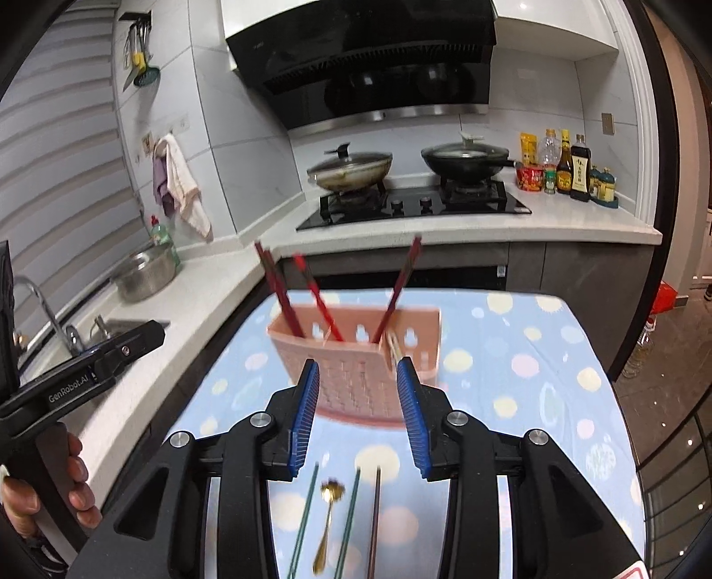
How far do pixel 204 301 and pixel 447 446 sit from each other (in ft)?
2.141

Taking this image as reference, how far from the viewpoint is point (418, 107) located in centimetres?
91.2

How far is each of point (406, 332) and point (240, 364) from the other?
323 millimetres

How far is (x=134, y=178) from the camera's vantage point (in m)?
0.757

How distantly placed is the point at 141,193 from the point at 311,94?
2.606 feet

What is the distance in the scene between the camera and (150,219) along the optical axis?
0.847 meters

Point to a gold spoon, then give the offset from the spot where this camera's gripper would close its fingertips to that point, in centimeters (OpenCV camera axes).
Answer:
(327, 526), offset (-3.4, 20.9, 9.4)

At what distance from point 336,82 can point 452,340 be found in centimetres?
102.3

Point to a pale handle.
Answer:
(394, 348)

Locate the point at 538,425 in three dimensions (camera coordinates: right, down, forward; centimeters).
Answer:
(23.0, 16.0, 27.0)

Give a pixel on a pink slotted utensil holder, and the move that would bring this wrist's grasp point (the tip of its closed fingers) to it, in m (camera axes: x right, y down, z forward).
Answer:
[352, 352], offset (-0.006, 0.013, 0.129)

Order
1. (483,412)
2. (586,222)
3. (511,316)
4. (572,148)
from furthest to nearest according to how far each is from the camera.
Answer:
1. (572,148)
2. (586,222)
3. (511,316)
4. (483,412)

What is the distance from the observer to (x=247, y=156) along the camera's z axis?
84.9cm

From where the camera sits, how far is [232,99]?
709 mm

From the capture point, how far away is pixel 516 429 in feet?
0.904

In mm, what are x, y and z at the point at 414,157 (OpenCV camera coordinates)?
(255, -633, 1099)

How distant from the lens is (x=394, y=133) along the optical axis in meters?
1.056

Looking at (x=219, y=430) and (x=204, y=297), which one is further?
(x=204, y=297)

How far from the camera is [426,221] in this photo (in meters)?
0.753

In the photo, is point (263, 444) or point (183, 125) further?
point (183, 125)

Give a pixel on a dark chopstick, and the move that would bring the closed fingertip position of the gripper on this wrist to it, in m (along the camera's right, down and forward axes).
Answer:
(375, 512), offset (0.018, 0.192, 0.102)
